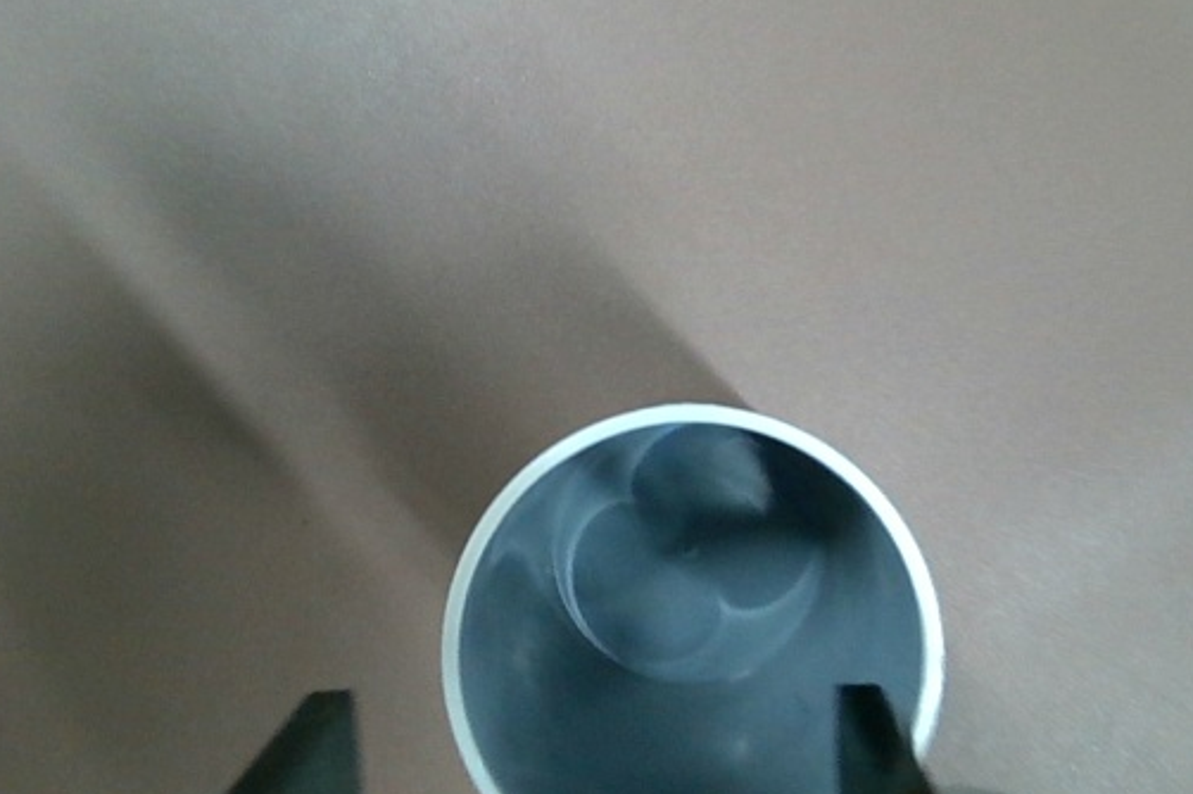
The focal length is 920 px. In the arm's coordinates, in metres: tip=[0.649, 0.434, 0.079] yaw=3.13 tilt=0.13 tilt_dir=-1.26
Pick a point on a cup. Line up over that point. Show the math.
Cup: pixel (671, 590)
Spot straight below the gripper: (627, 608)
Error right in the picture ≈ 0.011 m
Error up in the picture ≈ 0.005 m
Picture right, in the arm's axes = (cos(yaw), sin(yaw)) = (cos(3.13), sin(3.13)) = (-1.000, 0.012)
Picture up, in the arm's axes = (-sin(yaw), cos(yaw)) = (-0.012, -1.000)
Move = error right × picture right + error up × picture up = 0.011 × (-1.000, 0.012) + 0.005 × (-0.012, -1.000) = (-0.011, -0.005) m
Target = tip + move = (0.649, 0.434) + (-0.011, -0.005) = (0.638, 0.429) m
Length of the move = √((-0.011)² + (-0.005)²) = 0.012 m
Lined up already (within 0.02 m)? 0.012 < 0.02, so yes
